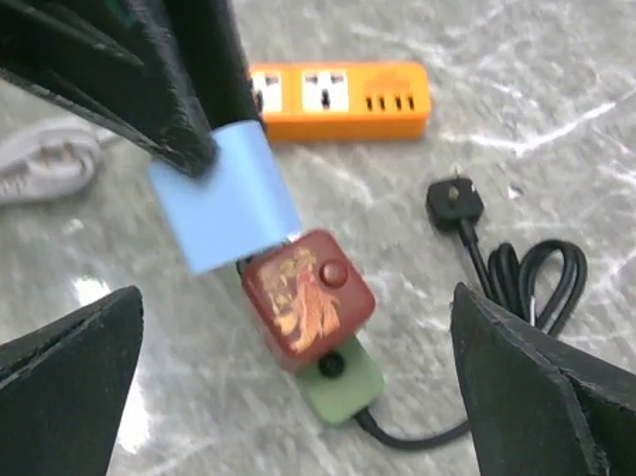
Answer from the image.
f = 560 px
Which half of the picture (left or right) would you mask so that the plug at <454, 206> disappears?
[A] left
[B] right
[B]
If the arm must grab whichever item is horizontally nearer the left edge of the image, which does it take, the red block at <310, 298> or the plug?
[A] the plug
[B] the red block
[B]
